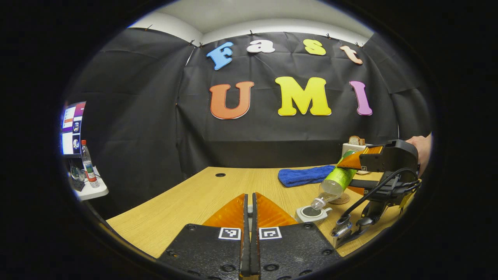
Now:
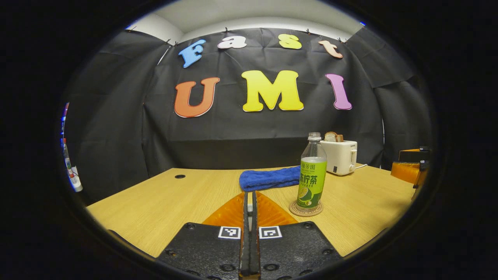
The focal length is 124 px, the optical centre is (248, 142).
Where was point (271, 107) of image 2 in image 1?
[303, 112]
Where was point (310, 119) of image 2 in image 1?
[337, 124]
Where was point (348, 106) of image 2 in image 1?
[369, 112]
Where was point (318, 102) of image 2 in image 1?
[344, 107]
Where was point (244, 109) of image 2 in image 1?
[279, 113]
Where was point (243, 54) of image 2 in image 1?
[274, 59]
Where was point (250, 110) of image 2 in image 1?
[285, 114]
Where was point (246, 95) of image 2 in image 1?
[280, 100]
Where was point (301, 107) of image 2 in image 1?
[329, 112]
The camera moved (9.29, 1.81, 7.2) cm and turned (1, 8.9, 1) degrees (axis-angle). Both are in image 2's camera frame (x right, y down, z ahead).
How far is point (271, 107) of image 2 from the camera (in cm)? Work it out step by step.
Match in image 1: (303, 112)
Lens distortion: too large to triangulate
Estimated depth ≈ 62.9 cm
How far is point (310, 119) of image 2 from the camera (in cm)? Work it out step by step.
Match in image 1: (337, 124)
Lens distortion: too large to triangulate
Estimated depth ≈ 60.8 cm
